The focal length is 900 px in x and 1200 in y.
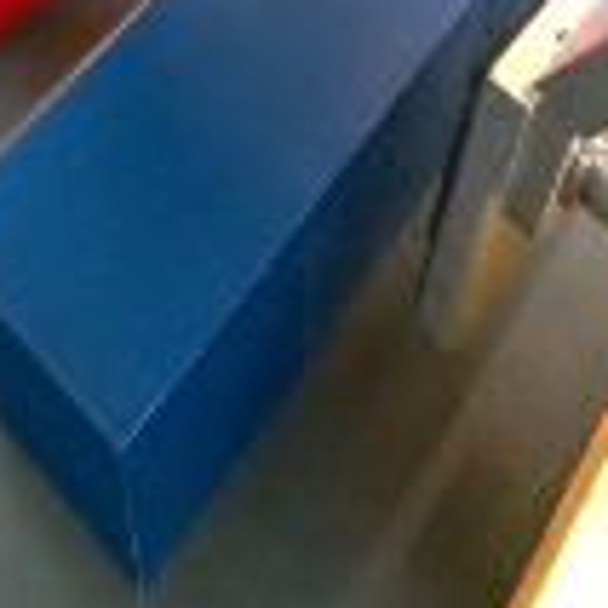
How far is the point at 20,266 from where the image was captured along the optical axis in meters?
0.113

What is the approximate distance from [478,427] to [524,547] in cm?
1.6

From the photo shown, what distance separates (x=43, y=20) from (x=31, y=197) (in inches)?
2.89

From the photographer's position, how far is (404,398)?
15.2 cm

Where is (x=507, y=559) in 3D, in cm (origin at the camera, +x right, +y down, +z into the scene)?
(3.1, 2.9, 14.2)

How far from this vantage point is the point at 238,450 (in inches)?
5.57

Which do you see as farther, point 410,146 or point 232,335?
point 410,146

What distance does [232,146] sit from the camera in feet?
0.406

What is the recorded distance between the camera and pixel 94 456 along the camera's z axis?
114 mm

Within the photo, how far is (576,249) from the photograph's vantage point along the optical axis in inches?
6.60

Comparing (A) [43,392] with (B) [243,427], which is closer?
(A) [43,392]

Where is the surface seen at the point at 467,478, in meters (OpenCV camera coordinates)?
(0.025, 0.021, 0.147)

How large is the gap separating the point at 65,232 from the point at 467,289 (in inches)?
2.42

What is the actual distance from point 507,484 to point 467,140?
1.76 inches

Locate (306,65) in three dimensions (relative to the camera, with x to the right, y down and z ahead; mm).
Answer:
(0, -26, 131)

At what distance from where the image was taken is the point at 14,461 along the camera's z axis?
0.141 m

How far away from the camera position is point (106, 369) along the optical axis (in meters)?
0.108

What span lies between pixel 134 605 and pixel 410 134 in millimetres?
69

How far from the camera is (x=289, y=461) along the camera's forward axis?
146mm

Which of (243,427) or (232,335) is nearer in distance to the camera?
(232,335)
